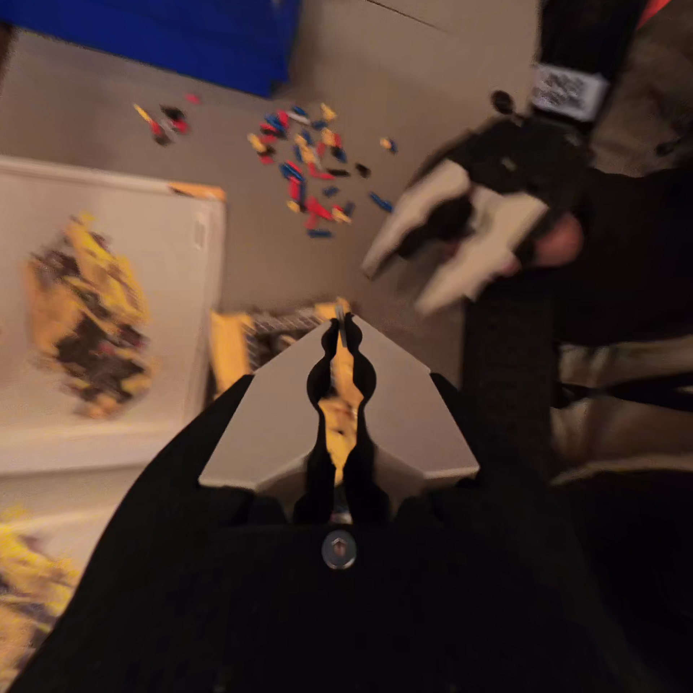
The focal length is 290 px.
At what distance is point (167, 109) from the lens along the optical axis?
282mm

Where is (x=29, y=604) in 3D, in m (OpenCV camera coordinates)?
(-0.221, 0.179, 0.202)

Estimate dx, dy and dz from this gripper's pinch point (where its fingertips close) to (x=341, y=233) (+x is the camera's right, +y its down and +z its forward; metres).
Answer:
(-0.005, -0.108, 0.162)

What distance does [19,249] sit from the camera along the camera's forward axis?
24.3 cm

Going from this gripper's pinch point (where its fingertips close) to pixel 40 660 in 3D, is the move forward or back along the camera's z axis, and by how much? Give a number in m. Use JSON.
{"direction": "back", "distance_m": 0.111}

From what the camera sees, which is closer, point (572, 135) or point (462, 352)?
point (572, 135)

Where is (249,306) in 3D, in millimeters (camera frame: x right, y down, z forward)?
(-94, -39, 282)

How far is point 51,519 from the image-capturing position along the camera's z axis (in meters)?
0.202

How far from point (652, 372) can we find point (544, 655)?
14.57 inches

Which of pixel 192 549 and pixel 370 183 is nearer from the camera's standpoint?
pixel 192 549

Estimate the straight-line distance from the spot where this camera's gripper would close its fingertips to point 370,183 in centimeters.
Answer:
24.7

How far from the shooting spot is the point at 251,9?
229 millimetres

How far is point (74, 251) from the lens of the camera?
25.2 cm

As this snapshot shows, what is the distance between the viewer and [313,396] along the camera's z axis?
8.9cm

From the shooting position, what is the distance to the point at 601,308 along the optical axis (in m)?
0.310

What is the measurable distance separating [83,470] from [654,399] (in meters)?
0.498

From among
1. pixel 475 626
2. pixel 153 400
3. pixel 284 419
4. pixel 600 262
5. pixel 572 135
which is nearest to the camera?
pixel 475 626

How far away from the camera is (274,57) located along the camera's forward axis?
266 mm

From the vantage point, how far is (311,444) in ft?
0.238

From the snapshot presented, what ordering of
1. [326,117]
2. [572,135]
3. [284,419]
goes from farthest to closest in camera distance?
[326,117], [572,135], [284,419]

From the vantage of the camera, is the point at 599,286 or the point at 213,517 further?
the point at 599,286

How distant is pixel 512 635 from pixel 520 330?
0.335 meters

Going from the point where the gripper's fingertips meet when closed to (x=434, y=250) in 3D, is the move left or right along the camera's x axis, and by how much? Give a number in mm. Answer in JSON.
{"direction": "right", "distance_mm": 102}

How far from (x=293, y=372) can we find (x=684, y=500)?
0.338 meters

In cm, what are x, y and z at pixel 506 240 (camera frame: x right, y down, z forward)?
(9.5, -6.3, 17.4)

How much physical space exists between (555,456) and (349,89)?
481 mm
